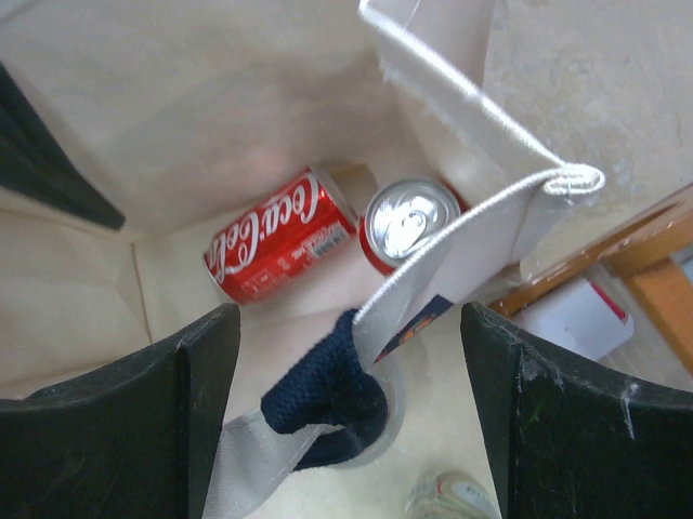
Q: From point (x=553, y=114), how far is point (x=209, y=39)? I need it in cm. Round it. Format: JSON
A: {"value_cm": 27}
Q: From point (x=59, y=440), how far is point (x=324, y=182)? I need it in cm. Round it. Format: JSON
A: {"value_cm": 27}
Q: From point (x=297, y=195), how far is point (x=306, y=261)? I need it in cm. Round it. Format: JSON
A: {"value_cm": 5}
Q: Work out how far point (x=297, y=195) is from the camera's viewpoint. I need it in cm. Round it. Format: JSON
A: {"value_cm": 31}
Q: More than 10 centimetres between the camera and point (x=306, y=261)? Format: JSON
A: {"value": true}
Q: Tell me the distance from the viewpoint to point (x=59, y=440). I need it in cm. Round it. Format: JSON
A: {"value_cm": 6}
